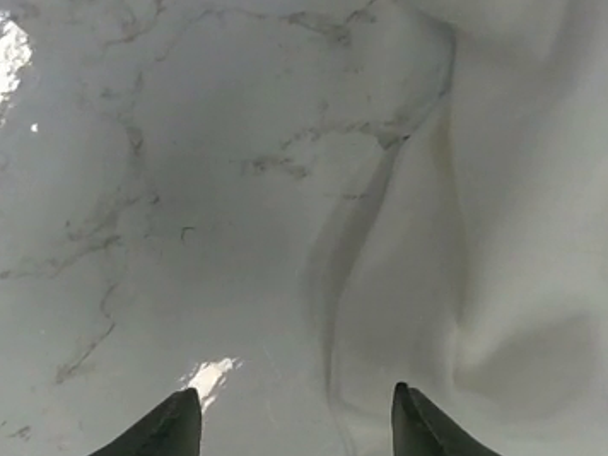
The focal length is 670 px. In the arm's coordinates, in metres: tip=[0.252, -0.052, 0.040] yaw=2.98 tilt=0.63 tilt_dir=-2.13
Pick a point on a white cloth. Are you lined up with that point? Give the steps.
White cloth: at (595, 268)
Spot straight below the gripper: (260, 357)
Offset right in the image ~ 0.097 m
Offset up in the image ~ 0.020 m
Image right, in the arm's axes = (cos(yaw), sin(yaw)) = (cos(2.98), sin(2.98)) = (-0.987, 0.161)
Image up, in the arm's axes = (-sin(yaw), cos(yaw)) = (-0.161, -0.987)
Move = offset right * image right + offset up * image up = 0.097 * (-0.987, 0.161) + 0.020 * (-0.161, -0.987) = (-0.099, -0.004) m
Target = tip + move = (0.252, -0.052) + (-0.099, -0.004) = (0.153, -0.056) m
Length of the move = sqrt((-0.099)**2 + (-0.004)**2) = 0.099 m
Lined up (within 0.02 m)? 0.099 >= 0.02, so no
